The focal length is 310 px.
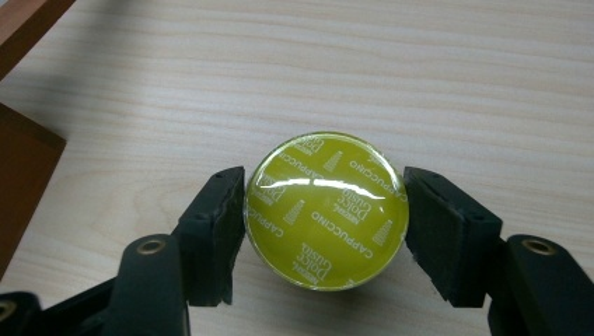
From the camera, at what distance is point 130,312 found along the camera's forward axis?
46 mm

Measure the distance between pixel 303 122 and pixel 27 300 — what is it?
0.403 ft

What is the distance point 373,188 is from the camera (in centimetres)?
8.5

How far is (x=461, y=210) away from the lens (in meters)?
0.07

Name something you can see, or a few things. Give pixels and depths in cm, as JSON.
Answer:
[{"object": "yellow-green coffee capsule", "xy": [325, 209], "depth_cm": 8.2}]

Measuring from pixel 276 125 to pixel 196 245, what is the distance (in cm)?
9.8

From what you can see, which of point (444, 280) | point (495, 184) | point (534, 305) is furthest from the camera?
point (495, 184)

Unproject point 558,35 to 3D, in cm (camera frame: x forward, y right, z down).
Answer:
(16.4, 14.2, -7.2)

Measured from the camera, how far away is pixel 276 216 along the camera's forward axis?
0.276 feet

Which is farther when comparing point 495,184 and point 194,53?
point 194,53

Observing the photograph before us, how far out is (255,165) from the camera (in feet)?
0.49

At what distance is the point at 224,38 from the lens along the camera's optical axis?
177mm

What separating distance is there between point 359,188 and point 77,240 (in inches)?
5.31

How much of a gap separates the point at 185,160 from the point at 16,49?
0.265 ft

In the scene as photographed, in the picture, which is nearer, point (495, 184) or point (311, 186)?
point (311, 186)

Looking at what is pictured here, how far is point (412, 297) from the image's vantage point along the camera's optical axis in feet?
0.40

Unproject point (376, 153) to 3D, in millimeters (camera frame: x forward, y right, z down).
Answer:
(87, 23, -4)

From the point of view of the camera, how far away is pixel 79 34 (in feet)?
0.60
